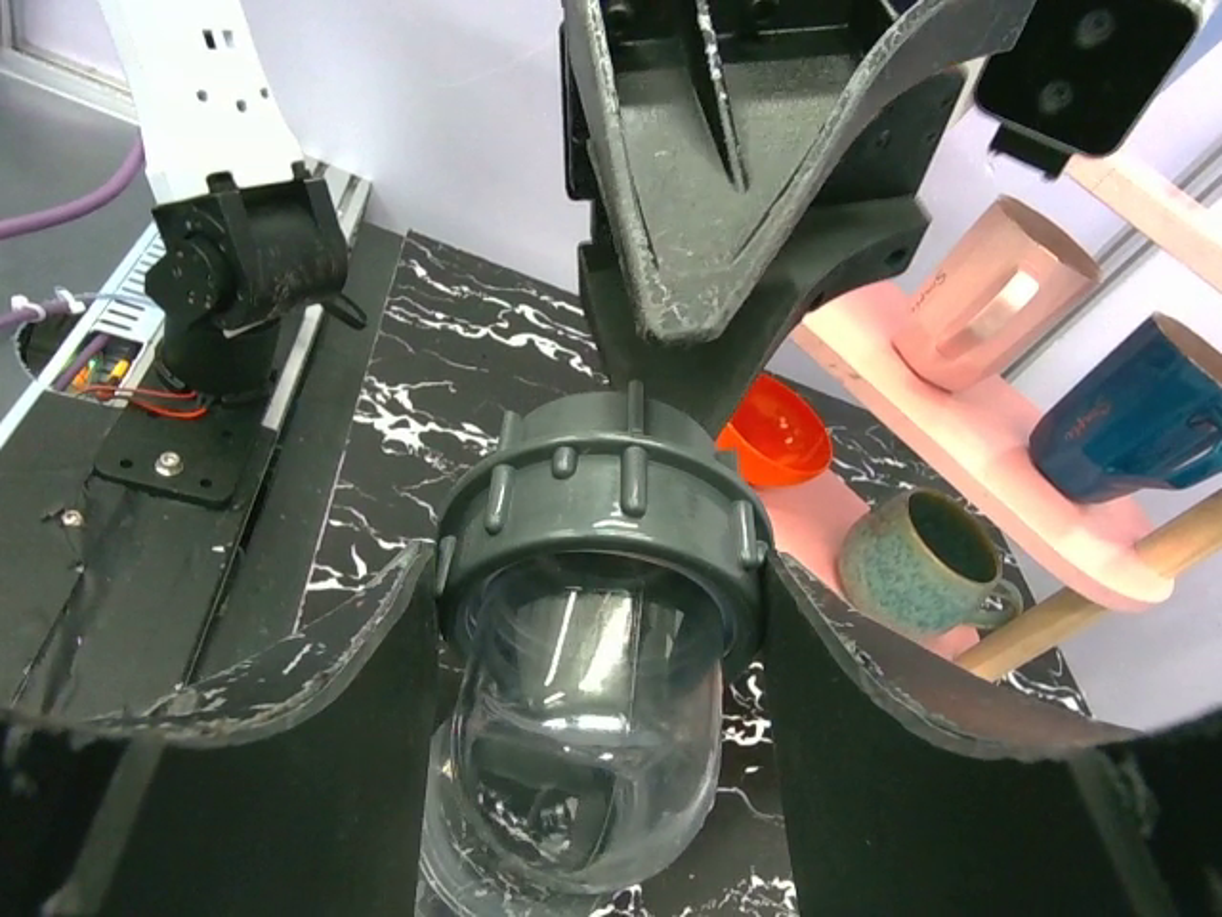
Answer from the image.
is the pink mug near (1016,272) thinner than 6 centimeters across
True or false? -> False.
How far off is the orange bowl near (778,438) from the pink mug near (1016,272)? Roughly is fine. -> Approx. 24 centimeters.
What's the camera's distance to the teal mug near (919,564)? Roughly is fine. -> Approx. 53 centimeters.
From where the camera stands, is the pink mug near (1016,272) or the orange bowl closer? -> The pink mug.
